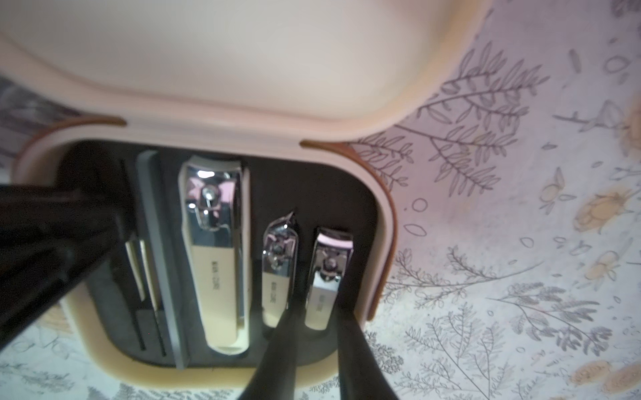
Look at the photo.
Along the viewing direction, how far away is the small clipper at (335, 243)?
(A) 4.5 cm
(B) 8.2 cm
(B) 8.2 cm
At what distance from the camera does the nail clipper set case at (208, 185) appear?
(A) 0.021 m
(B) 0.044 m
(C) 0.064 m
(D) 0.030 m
(C) 0.064 m
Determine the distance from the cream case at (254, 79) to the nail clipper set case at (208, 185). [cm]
3.1 cm
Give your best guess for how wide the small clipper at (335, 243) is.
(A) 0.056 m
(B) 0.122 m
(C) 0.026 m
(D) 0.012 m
(D) 0.012 m
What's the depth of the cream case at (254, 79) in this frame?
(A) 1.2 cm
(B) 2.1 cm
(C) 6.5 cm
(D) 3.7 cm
(C) 6.5 cm
